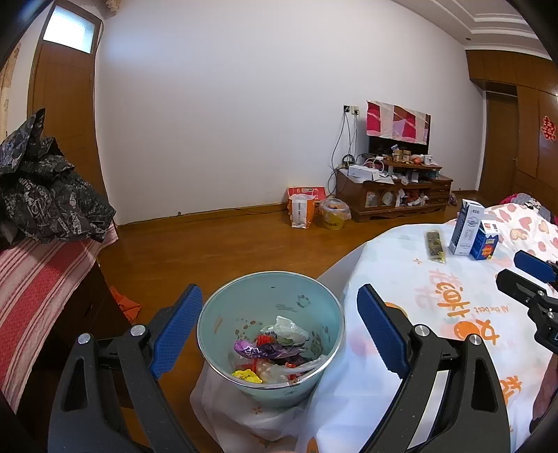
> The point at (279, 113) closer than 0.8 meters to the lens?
No
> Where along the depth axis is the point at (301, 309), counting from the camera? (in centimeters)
It's about 40.4 centimeters away.
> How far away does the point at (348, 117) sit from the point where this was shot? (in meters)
I'd estimate 1.896 meters.
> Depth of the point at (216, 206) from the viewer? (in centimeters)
205.5 centimeters from the camera.
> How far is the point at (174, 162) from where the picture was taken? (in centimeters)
Depth: 176.4 centimeters.
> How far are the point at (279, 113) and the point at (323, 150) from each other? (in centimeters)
My estimate is 56.2 centimeters.
